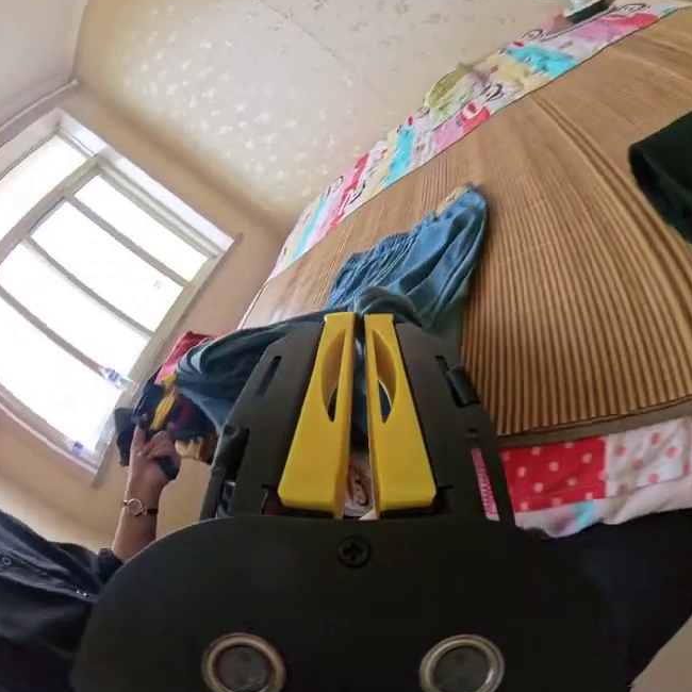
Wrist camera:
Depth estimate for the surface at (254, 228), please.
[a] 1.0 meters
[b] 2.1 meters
[b]
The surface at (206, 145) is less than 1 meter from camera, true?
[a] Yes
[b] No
[b]
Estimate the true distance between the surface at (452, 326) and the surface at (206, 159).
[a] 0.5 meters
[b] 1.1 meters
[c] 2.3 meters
[c]
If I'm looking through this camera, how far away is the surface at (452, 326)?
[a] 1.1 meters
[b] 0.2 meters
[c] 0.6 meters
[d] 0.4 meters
[d]
